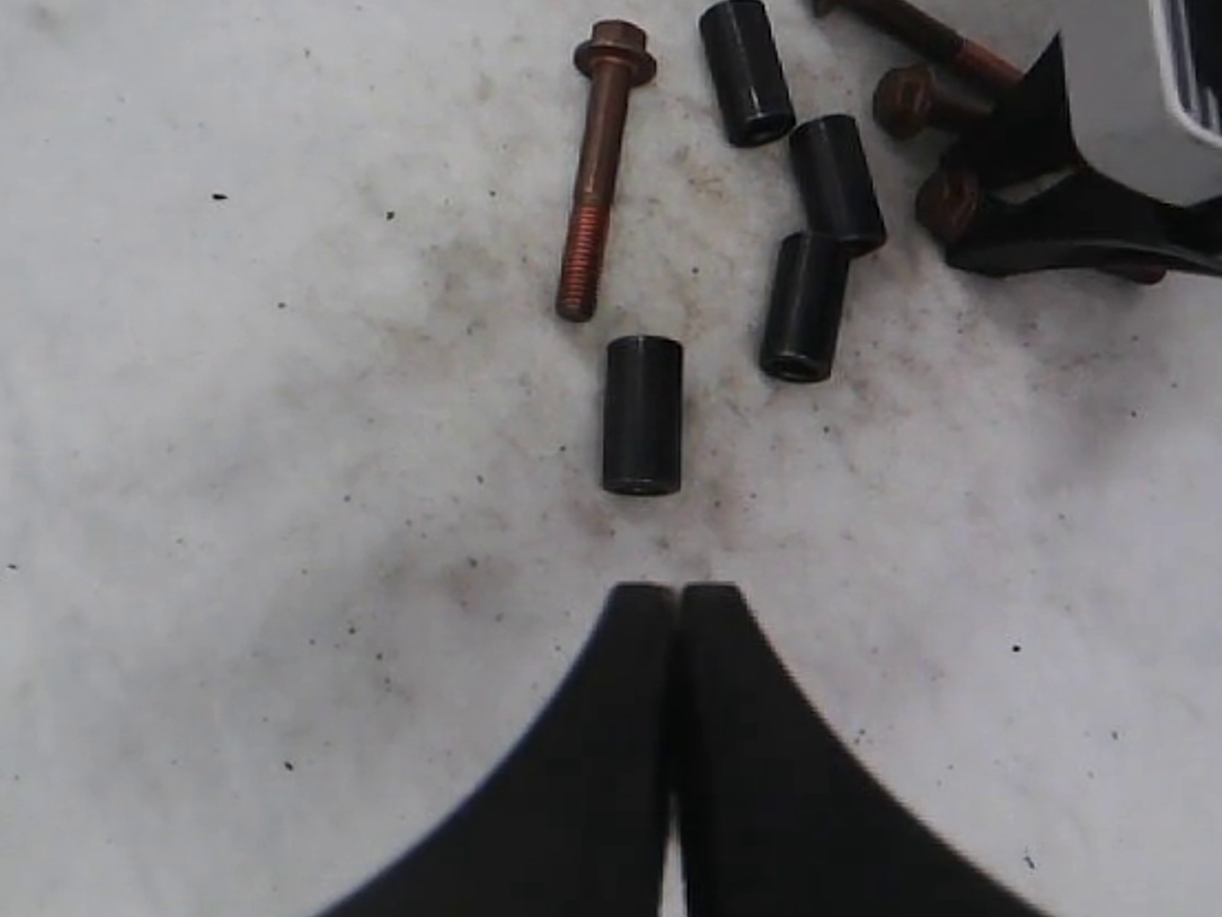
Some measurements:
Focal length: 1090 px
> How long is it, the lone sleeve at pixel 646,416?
35 mm
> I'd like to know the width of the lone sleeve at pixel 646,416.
18 mm
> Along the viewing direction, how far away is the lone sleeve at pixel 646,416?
237 mm
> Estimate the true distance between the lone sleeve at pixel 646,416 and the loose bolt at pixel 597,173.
61 mm
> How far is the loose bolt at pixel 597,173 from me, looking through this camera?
257 mm
